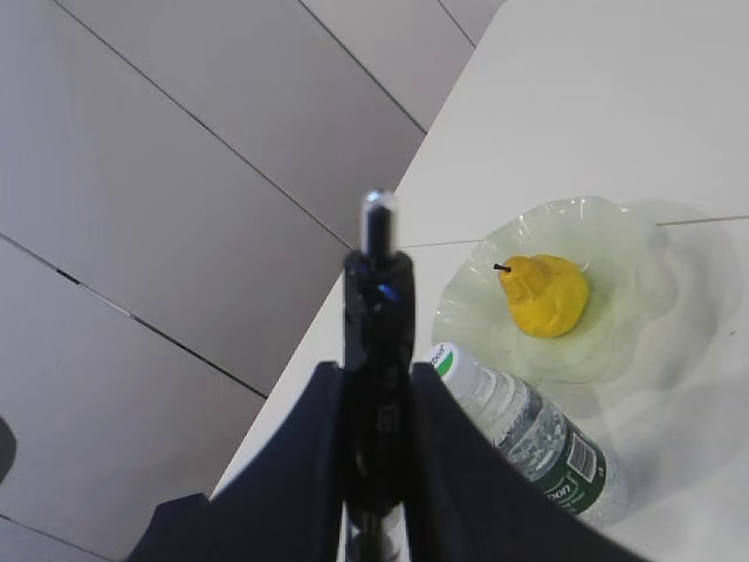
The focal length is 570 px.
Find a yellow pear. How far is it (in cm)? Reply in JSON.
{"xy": [547, 292], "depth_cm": 48.9}
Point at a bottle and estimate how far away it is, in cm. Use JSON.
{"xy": [523, 424], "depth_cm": 34.1}
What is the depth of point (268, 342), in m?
1.34
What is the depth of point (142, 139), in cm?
119.8
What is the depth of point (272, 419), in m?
0.80
